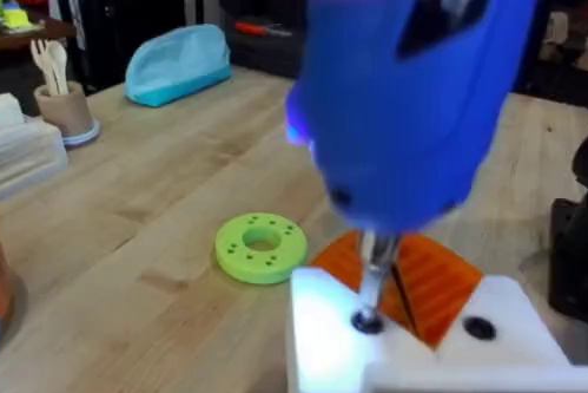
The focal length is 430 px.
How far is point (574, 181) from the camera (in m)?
0.575
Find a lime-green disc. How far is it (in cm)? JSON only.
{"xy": [262, 241], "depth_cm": 43.2}
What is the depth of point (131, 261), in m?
0.407
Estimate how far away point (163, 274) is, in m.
0.395
